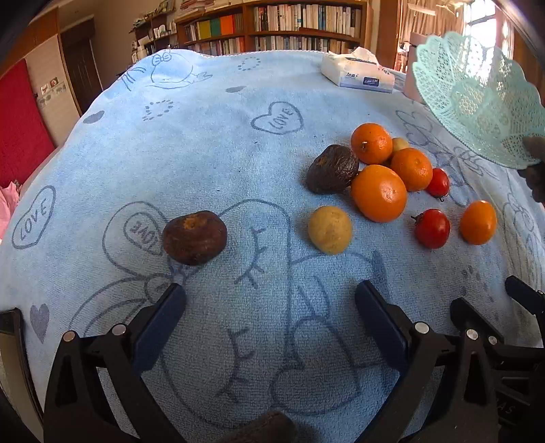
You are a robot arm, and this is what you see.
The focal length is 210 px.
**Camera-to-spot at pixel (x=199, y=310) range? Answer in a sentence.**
In camera coordinates, the spot at pixel (x=199, y=310) has a depth of 10.1 cm.

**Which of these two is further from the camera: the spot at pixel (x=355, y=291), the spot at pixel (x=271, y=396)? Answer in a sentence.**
Of the two, the spot at pixel (x=355, y=291) and the spot at pixel (x=271, y=396), the farther is the spot at pixel (x=355, y=291).

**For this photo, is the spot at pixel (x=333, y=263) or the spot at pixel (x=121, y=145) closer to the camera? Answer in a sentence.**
For the spot at pixel (x=333, y=263) versus the spot at pixel (x=121, y=145), closer to the camera is the spot at pixel (x=333, y=263).

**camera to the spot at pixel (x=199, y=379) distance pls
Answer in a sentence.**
From the lens, the spot at pixel (x=199, y=379) is about 7.8 cm away.

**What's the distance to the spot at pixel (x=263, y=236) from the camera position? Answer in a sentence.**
The depth at the spot at pixel (x=263, y=236) is 13.0 cm.

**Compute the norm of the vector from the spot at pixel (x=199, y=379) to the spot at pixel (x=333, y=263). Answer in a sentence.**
Between the spot at pixel (x=199, y=379) and the spot at pixel (x=333, y=263), the distance is 9.8 cm.

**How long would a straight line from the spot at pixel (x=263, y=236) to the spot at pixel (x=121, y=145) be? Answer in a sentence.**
A straight line from the spot at pixel (x=263, y=236) to the spot at pixel (x=121, y=145) would be 21.1 cm long.

